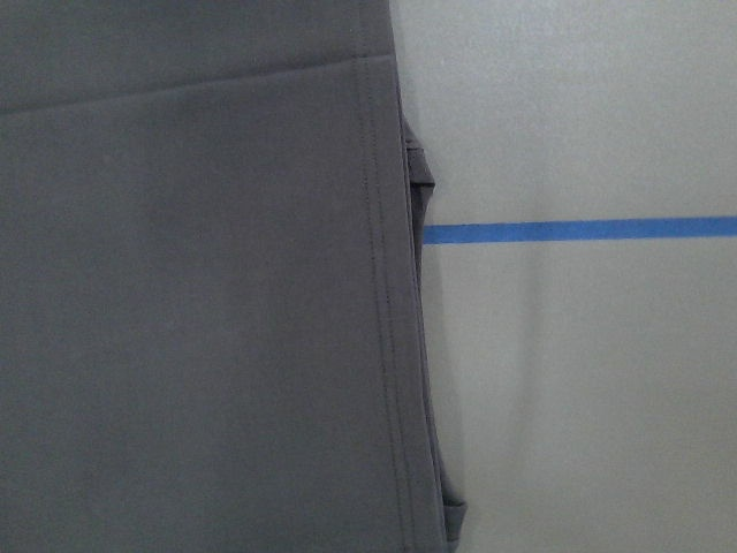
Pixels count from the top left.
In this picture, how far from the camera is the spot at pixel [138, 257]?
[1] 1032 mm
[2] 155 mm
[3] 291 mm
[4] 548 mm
3
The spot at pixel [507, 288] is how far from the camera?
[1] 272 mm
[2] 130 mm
1
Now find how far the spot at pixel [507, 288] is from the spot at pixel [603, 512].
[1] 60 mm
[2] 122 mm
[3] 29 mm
2
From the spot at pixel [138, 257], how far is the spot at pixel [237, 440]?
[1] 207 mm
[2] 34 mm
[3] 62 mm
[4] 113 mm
4
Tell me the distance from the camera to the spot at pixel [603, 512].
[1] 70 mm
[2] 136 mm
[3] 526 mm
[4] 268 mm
4
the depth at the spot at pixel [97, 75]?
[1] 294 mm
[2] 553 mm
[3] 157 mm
1
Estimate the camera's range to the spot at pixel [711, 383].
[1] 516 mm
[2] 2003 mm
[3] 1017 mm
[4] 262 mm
4
